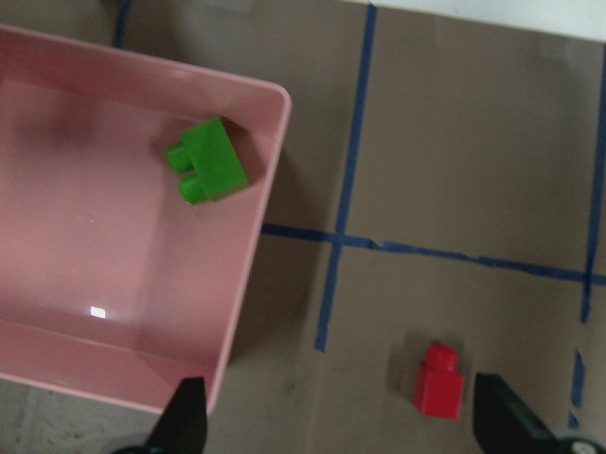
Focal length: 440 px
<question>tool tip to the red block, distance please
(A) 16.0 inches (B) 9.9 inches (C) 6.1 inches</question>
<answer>B</answer>
